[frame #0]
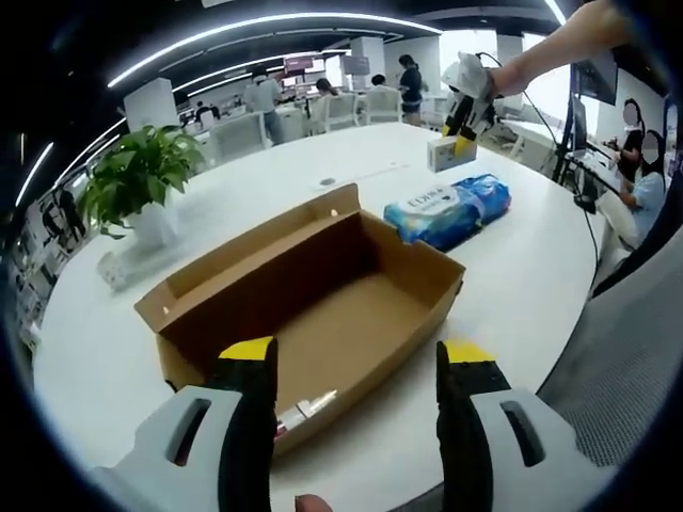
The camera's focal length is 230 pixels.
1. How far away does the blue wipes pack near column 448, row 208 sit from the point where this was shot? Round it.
32 centimeters
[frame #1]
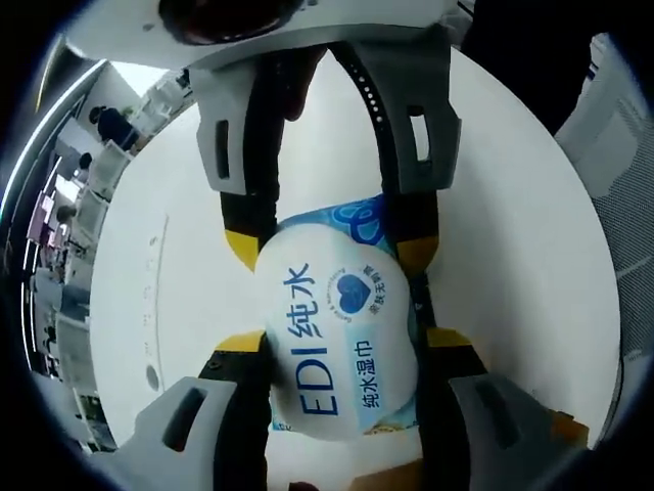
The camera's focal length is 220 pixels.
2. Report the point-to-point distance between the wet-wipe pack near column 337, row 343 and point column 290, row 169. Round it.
19 centimeters
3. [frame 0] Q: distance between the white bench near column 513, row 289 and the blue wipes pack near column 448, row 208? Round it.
16 centimeters
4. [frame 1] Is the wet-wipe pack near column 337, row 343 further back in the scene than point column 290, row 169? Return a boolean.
false
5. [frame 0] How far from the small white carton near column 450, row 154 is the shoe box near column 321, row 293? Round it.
35 centimeters
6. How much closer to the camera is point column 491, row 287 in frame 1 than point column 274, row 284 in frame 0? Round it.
12 centimeters
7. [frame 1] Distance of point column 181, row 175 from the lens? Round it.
30 centimeters
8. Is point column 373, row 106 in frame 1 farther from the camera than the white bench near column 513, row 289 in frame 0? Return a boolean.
false
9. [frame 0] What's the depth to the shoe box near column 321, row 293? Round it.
30 centimeters
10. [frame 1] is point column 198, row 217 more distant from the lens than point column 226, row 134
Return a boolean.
true
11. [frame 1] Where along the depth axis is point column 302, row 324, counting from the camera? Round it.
9 centimeters
